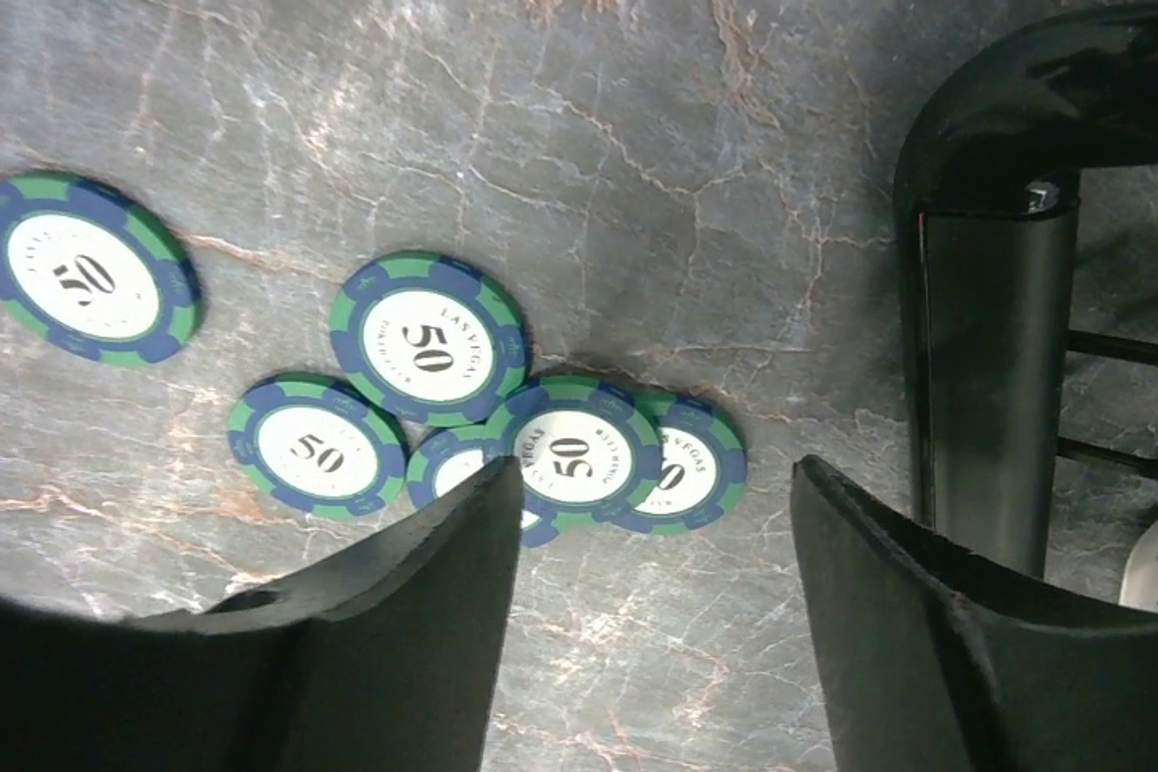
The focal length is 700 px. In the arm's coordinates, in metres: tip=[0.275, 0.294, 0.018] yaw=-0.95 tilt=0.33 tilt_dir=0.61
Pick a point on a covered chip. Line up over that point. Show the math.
Covered chip: at (685, 471)
Spot straight below the gripper: (656, 452)
Error right in the picture: about 0.007 m
Error up in the picture: about -0.006 m
Picture right, in the arm's axes = (cos(yaw), sin(yaw)) = (cos(-0.95), sin(-0.95)) = (0.582, -0.813)
Picture up, in the arm's axes = (-sin(yaw), cos(yaw)) = (0.813, 0.582)
Move = error right * picture right + error up * picture up = 0.007 * (0.582, -0.813) + (-0.006) * (0.813, 0.582) = (-0.001, -0.009) m
New position = tip + move = (0.275, 0.294) + (-0.001, -0.009) = (0.274, 0.285) m
Distance to move = sqrt((-0.001)^2 + (-0.009)^2) = 0.009 m
Lined up already (within 0.02 m)? 0.009 < 0.02, so yes
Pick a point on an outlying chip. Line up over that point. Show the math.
Outlying chip: at (84, 274)
Spot straight below the gripper: (656, 452)
Error right in the picture: about -0.111 m
Error up in the picture: about 0.041 m
Picture right, in the arm's axes = (cos(yaw), sin(yaw)) = (cos(-0.95), sin(-0.95)) = (0.582, -0.813)
Picture up, in the arm's axes = (-sin(yaw), cos(yaw)) = (0.813, 0.582)
Move = error right * picture right + error up * picture up = -0.111 * (0.582, -0.813) + 0.041 * (0.813, 0.582) = (-0.031, 0.114) m
New position = tip + move = (0.275, 0.294) + (-0.031, 0.114) = (0.244, 0.408) m
Distance to move = sqrt((-0.031)^2 + 0.114^2) = 0.118 m
Lined up already (within 0.02 m)? 0.118 >= 0.02, so no
